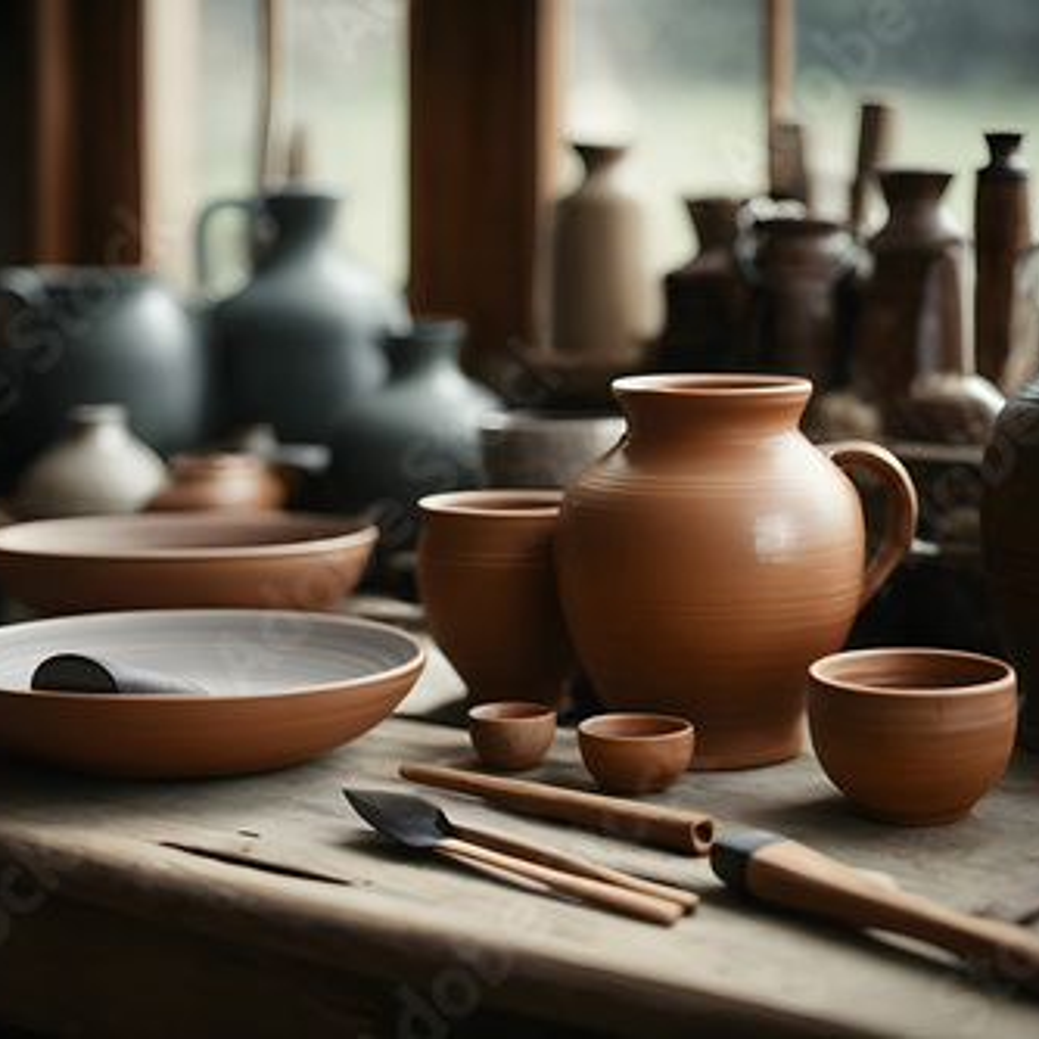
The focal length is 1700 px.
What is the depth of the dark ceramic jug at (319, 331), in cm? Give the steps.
Opposite edges: (306, 189), (306, 442)
True span ≈ 29.3 cm
Span in pixels = 442 - 189 = 253 px
Distance = focal length * true span / span in pixels = 1700 * 29.3 / 253 = 196.9 cm
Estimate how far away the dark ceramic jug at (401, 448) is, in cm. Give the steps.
Opposite edges: (459, 320), (338, 509)
True span ≈ 23.2 cm
Span in pixels = sqrt((459 - 338)^2 + (509 - 320)^2) = 224 px
Distance = focal length * true span / span in pixels = 1700 * 23.2 / 224 = 176.1 cm
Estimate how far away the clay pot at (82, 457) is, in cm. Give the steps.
Opposite edges: (19, 479), (166, 479)
True span ≈ 15.9 cm
Span in pixels = 166 - 19 = 147 px
Distance = focal length * true span / span in pixels = 1700 * 15.9 / 147 = 183.9 cm
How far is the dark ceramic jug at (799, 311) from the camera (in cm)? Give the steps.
Opposite edges: (817, 218), (817, 391)
True span ≈ 15.7 cm
Span in pixels = 391 - 218 = 173 px
Distance = focal length * true span / span in pixels = 1700 * 15.7 / 173 = 154.3 cm
